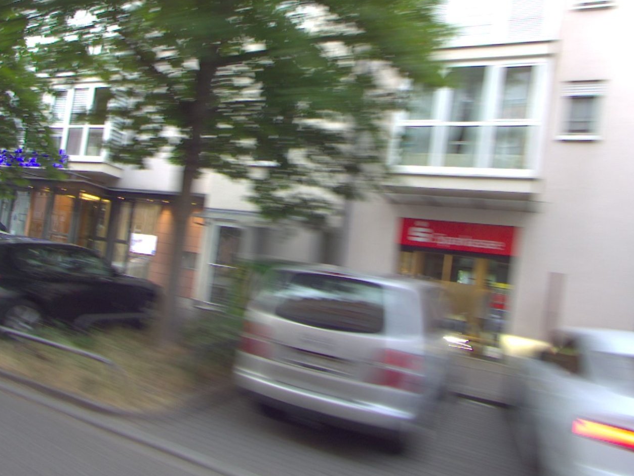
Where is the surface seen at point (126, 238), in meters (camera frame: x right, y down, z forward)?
(-6.12, -0.01, 15.57)

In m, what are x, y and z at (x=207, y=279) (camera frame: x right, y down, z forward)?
(-2.99, 1.10, 13.40)

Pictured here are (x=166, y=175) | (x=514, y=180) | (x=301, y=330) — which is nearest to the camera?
(x=301, y=330)

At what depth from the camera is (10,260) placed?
6293mm

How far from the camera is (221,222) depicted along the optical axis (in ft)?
44.1

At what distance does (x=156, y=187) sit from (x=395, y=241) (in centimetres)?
770

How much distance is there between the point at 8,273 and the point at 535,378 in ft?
21.0

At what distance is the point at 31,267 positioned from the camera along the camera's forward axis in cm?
777

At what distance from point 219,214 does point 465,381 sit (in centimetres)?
771

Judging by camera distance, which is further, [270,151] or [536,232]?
[536,232]

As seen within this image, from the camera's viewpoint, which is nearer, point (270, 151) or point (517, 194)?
point (270, 151)

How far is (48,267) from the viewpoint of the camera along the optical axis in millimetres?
7238

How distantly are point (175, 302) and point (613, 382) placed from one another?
5016 mm

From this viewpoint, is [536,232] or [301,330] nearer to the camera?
[301,330]

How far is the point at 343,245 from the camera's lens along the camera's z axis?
12.8m

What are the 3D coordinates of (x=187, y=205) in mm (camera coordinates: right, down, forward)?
(-1797, -434, 6792)

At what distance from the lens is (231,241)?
14470 mm

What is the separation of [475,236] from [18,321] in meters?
9.44

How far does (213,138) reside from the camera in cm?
944

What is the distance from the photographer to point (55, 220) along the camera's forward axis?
16.7 meters

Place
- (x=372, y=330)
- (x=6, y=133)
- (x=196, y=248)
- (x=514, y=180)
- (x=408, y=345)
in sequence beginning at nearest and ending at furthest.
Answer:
(x=408, y=345) < (x=372, y=330) < (x=6, y=133) < (x=514, y=180) < (x=196, y=248)

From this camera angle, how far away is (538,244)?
11.4 m

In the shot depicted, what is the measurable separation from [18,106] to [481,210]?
10.3 metres
